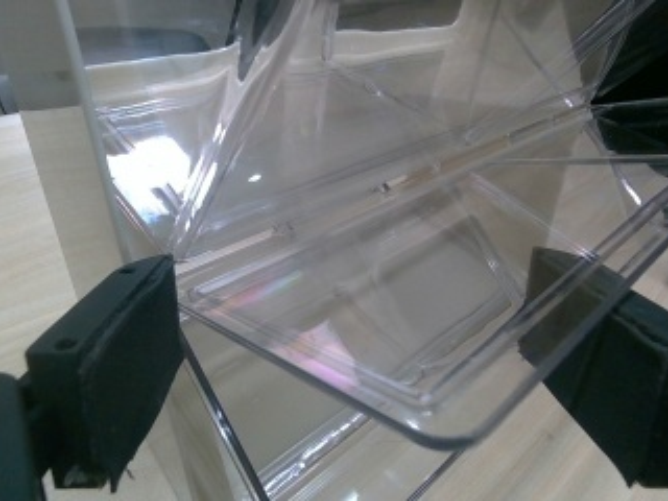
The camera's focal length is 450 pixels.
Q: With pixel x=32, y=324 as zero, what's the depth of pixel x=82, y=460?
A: -168 millimetres.
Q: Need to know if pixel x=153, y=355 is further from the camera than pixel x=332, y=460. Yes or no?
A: No.
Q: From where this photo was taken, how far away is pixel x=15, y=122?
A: 362 millimetres.
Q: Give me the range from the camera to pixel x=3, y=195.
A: 298 millimetres.
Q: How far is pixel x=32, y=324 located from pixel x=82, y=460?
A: 210 millimetres.
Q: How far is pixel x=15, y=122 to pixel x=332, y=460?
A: 369 millimetres.
